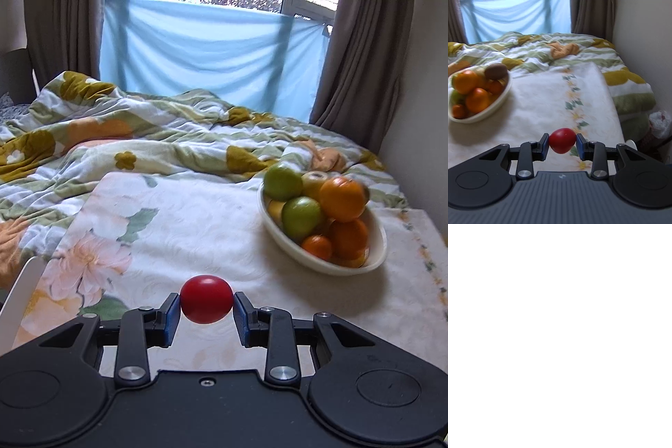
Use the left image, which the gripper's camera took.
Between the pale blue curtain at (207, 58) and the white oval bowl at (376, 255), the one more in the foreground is the white oval bowl.
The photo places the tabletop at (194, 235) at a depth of 29 cm.
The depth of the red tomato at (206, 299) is 13 cm.
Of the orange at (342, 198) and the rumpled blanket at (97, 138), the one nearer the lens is the orange.
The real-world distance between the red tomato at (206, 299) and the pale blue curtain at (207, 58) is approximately 144 cm.
